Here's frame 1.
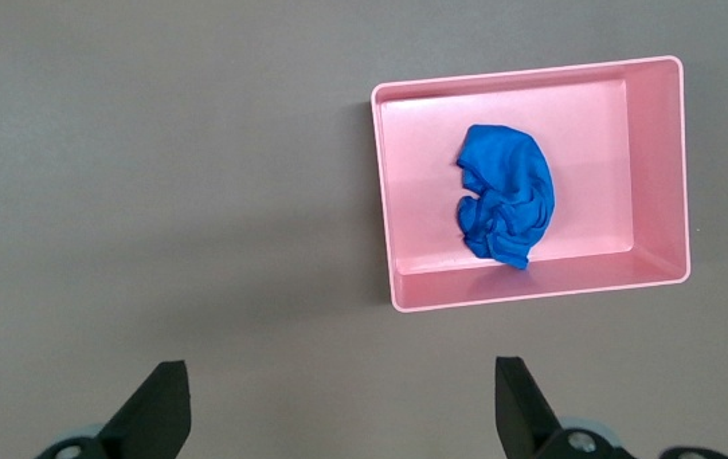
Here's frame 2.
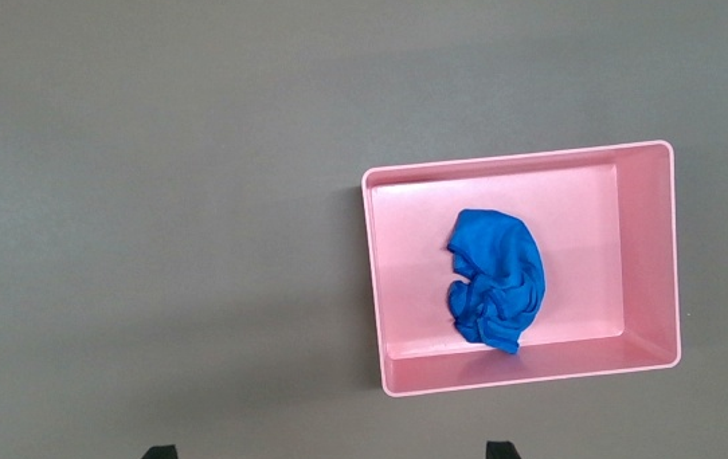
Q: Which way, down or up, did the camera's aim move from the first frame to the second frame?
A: Up
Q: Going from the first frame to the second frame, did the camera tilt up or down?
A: Up
